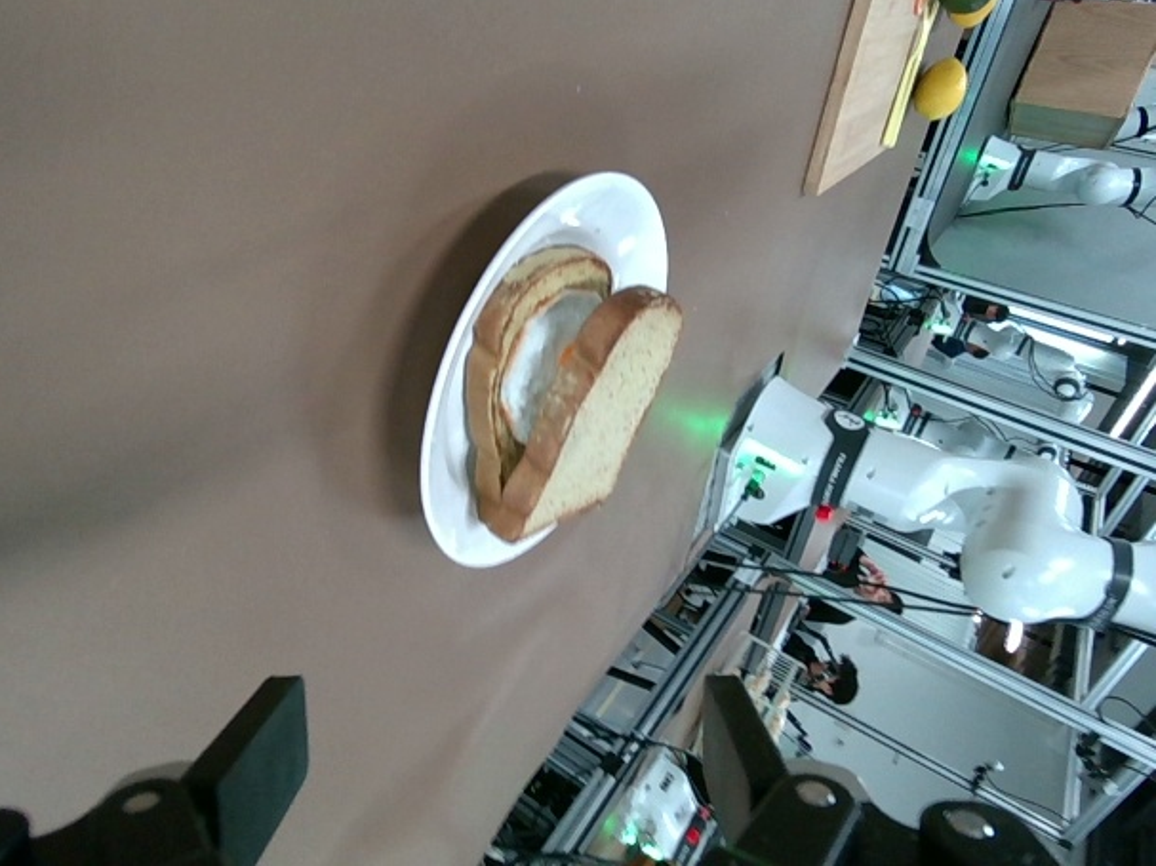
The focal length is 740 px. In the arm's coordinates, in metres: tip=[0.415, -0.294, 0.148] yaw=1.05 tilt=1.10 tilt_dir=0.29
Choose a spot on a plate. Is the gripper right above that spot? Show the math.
Plate: pixel (608, 214)
Going straight down, the gripper lands at: (118, 430)
Offset right in the picture ≈ 0.252 m
Offset up in the picture ≈ -0.029 m (as if seen from straight overhead; perspective puts the point's pixel above the landing spot)
Picture right, in the arm's axes = (cos(yaw), sin(yaw)) = (cos(1.05), sin(1.05)) = (0.498, 0.867)
Picture up, in the arm's axes = (-sin(yaw), cos(yaw)) = (-0.867, 0.498)
Move = offset right * picture right + offset up * picture up = 0.252 * (0.498, 0.867) + (-0.029) * (-0.867, 0.498) = (0.151, 0.204) m
New position = tip + move = (0.415, -0.294) + (0.151, 0.204) = (0.566, -0.090) m
Length of the move = sqrt(0.151^2 + 0.204^2) = 0.254 m
Lined up (within 0.02 m)? 0.254 >= 0.02, so no
